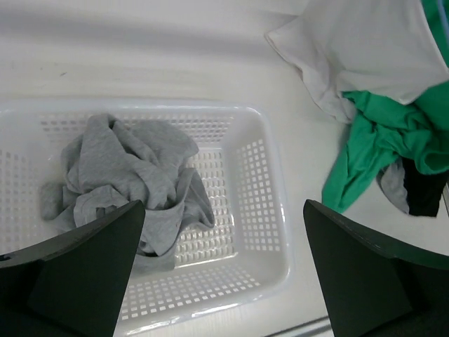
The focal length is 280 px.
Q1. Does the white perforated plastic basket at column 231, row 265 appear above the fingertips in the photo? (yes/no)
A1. no

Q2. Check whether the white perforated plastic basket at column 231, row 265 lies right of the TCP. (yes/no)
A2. yes

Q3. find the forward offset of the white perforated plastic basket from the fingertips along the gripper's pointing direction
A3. 3.1 inches

